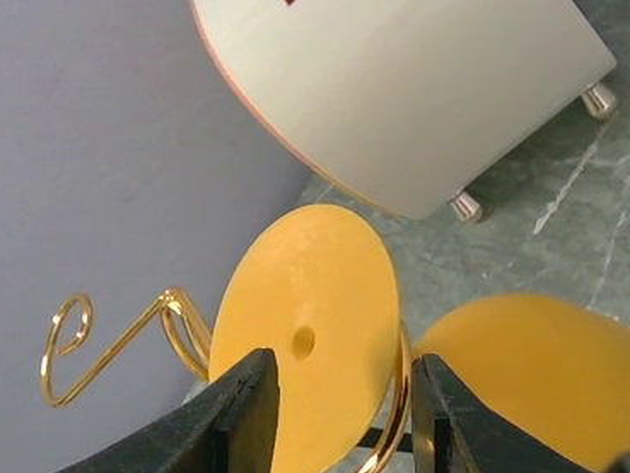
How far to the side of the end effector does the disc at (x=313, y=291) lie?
1.3 centimetres to the left.
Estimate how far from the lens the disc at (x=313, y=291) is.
18.5 centimetres.
